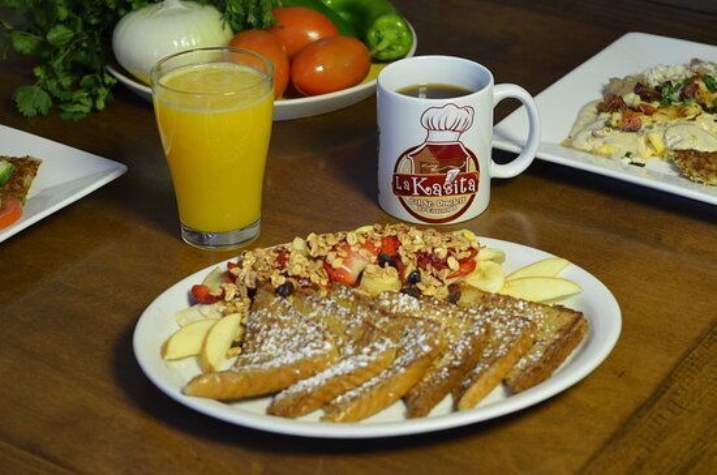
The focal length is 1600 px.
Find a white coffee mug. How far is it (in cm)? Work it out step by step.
Pixel: (442, 138)
Opposite edges: (429, 223), (454, 58)
Apparent size = sqrt((454 - 429)^2 + (223 - 58)^2) = 167 px
Real size ≈ 11.9 cm
Distance from the camera = focal length * real size / apparent size = 1600 * 11.9 / 167 = 114.0 cm
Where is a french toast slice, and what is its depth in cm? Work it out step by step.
Pixel: (270, 354)
Opposite edges: (188, 394), (318, 326)
Apparent size = sqrt((318 - 188)^2 + (394 - 326)^2) = 147 px
Real size ≈ 8.6 cm
Distance from the camera = focal length * real size / apparent size = 1600 * 8.6 / 147 = 93.6 cm
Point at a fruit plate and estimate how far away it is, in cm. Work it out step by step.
Pixel: (395, 414)
Opposite edges: (153, 379), (614, 343)
Apparent size = sqrt((614 - 153)^2 + (379 - 343)^2) = 462 px
Real size ≈ 27.3 cm
Distance from the camera = focal length * real size / apparent size = 1600 * 27.3 / 462 = 94.5 cm
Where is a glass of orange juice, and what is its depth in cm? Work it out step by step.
Pixel: (215, 141)
Opposite edges: (210, 47), (220, 248)
Apparent size = sqrt((220 - 210)^2 + (248 - 47)^2) = 201 px
Real size ≈ 14.0 cm
Distance from the camera = focal length * real size / apparent size = 1600 * 14.0 / 201 = 111.4 cm
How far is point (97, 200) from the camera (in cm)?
121.2
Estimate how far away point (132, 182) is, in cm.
124.0
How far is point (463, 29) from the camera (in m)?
1.532
